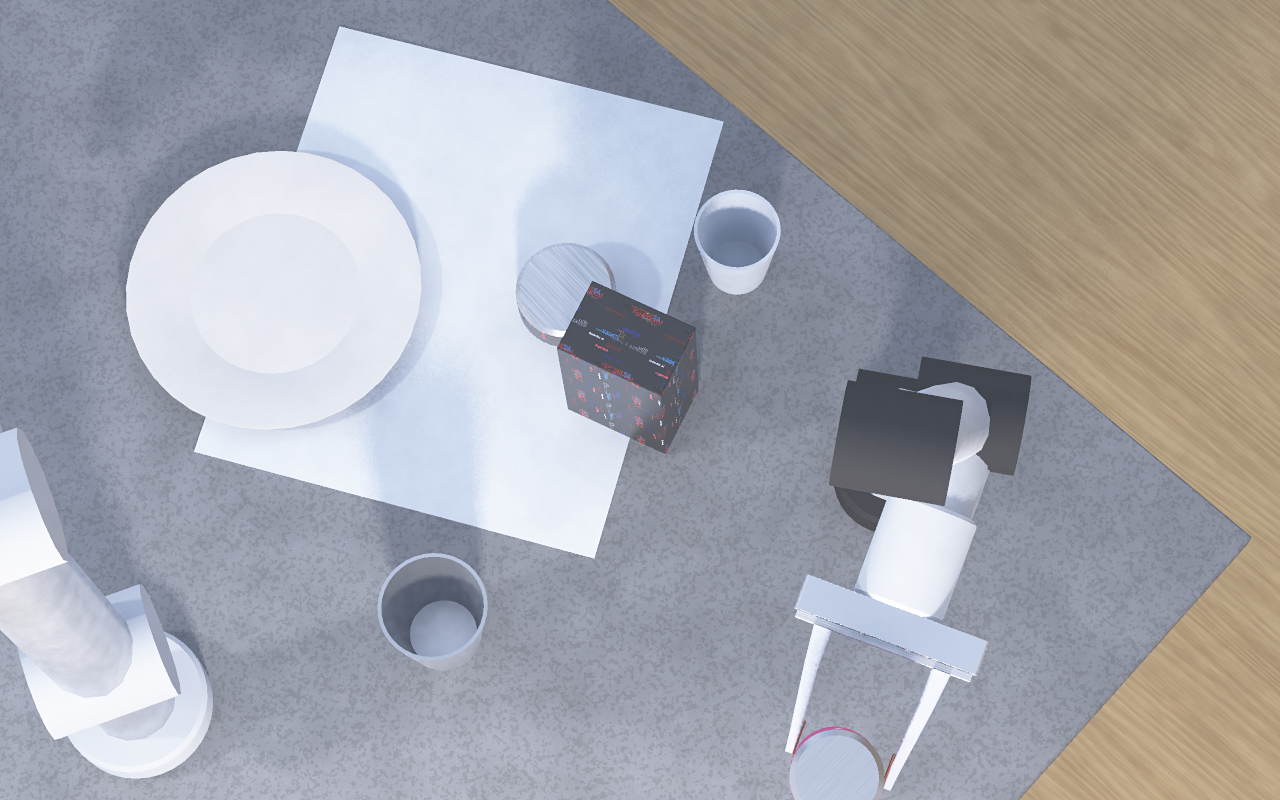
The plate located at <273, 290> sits two hundred fifty-three centimetres from the camera.
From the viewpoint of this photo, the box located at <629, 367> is two hundred thirty-three centimetres away.
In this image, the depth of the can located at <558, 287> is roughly two hundred forty-nine centimetres.
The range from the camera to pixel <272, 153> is two hundred fifty-six centimetres.
